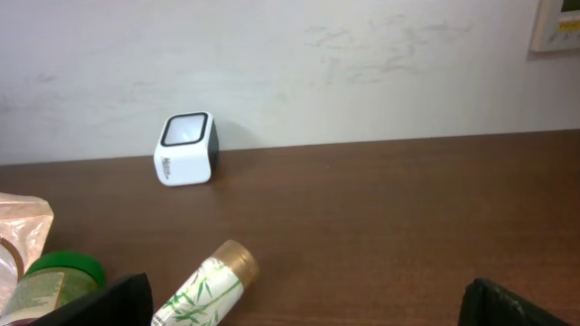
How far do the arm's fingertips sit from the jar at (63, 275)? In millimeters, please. 283
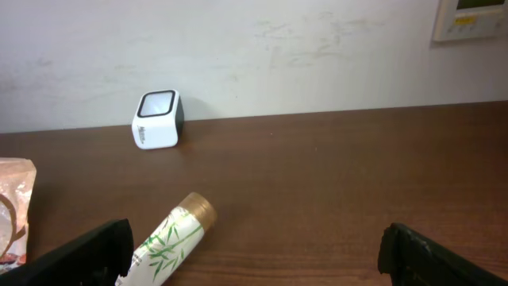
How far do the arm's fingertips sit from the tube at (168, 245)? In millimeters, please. 206
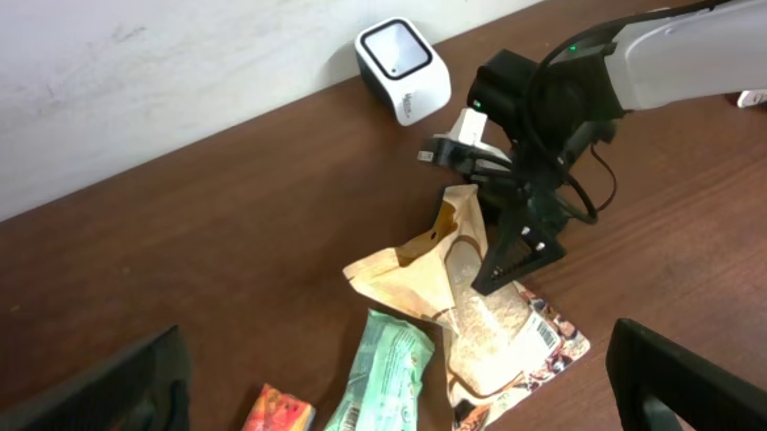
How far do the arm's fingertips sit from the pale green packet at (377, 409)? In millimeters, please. 290
